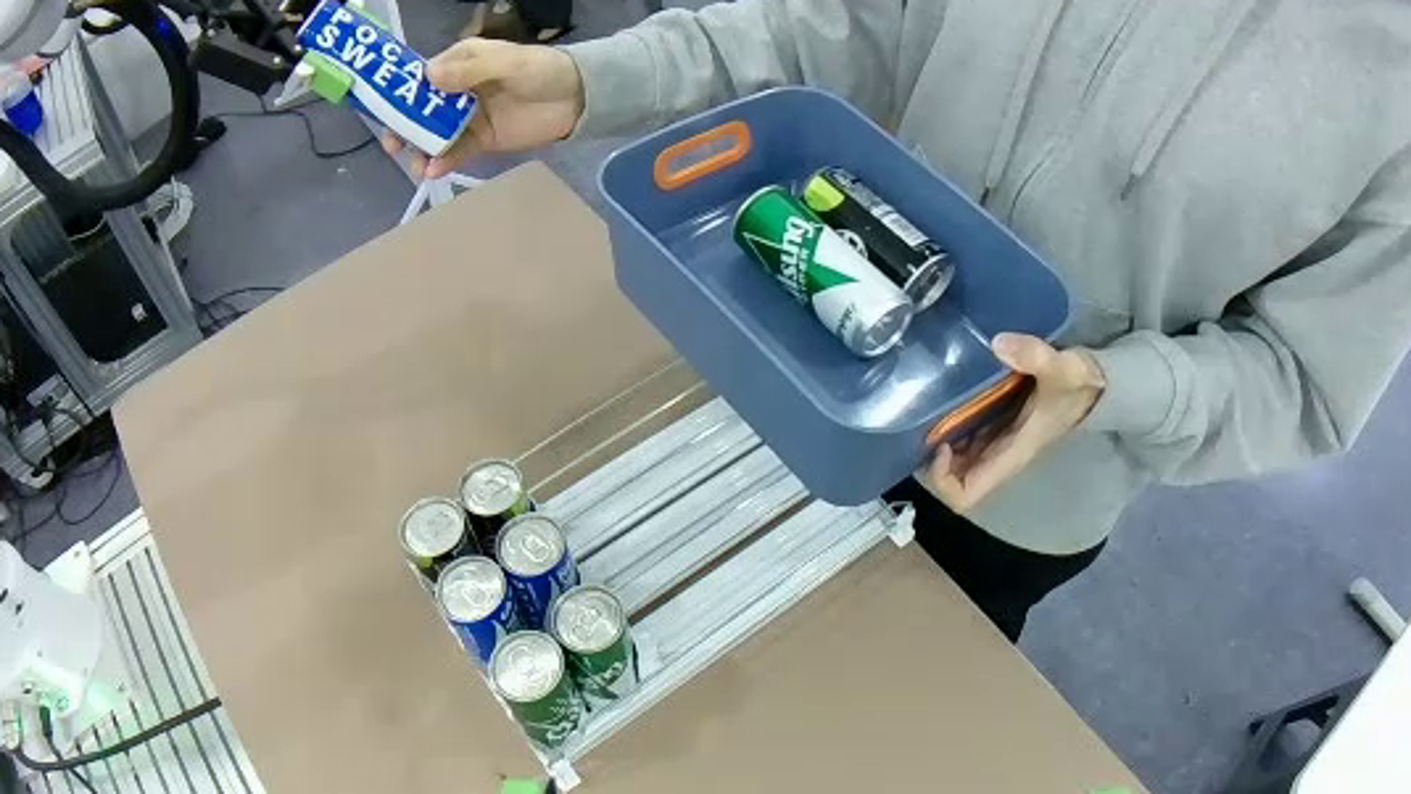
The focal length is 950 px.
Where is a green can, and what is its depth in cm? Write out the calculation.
Position in the image: (792, 244)
Opposite edges: (797, 299), (849, 244)
Span in pixels = sqrt((849 - 797)^2 + (299 - 244)^2) = 76 px
True span ≈ 5.0 cm
Distance = focal length * true span / span in pixels = 950 * 5.0 / 76 = 62.5 cm
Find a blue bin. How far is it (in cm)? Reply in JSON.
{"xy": [850, 426], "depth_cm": 50.2}
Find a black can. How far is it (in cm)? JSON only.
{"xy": [911, 257], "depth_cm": 60.0}
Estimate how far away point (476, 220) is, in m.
1.012
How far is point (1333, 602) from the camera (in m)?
1.898
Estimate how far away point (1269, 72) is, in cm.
47.5
